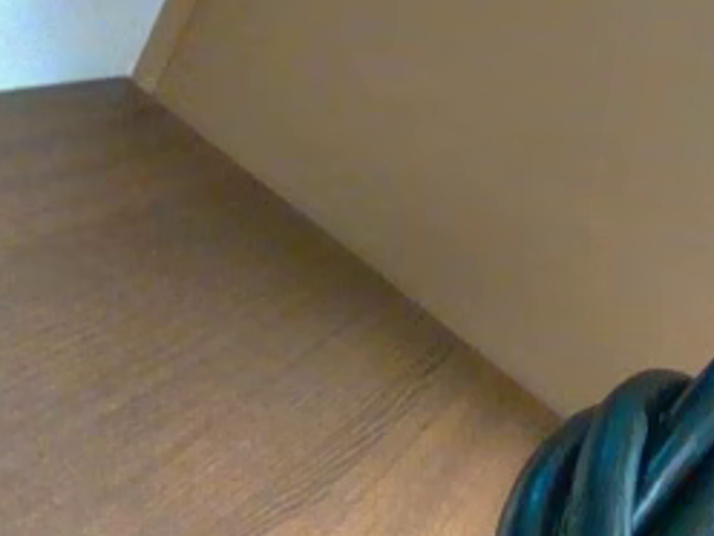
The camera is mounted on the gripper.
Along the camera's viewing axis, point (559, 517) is 8.0 centimetres out.
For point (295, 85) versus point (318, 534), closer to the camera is point (318, 534).
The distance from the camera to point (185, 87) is 98.2 centimetres.
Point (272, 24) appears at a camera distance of 92.5 centimetres.
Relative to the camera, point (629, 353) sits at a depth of 83.4 centimetres.
